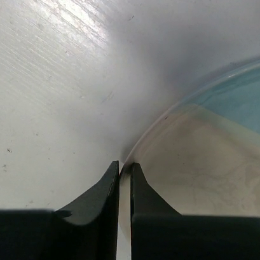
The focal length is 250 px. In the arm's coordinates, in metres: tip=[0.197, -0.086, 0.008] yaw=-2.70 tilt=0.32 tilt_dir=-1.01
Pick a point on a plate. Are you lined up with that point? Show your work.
Plate: at (239, 154)
Where the gripper would land: (127, 156)
Error right in the image ≈ 0.066 m
Error up in the image ≈ 0.009 m
Image right, in the arm's axes = (cos(yaw), sin(yaw)) = (cos(-2.70), sin(-2.70)) = (-0.904, -0.427)
Image up, in the arm's axes = (-sin(yaw), cos(yaw)) = (0.427, -0.904)
Move = error right × image right + error up × image up = 0.066 × (-0.904, -0.427) + 0.009 × (0.427, -0.904) = (-0.056, -0.036) m
Target = tip + move = (0.197, -0.086) + (-0.056, -0.036) = (0.141, -0.122) m
Length of the move = √((-0.056)² + (-0.036)²) = 0.067 m
Lined up (within 0.02 m)? 0.067 ≥ 0.02, so no
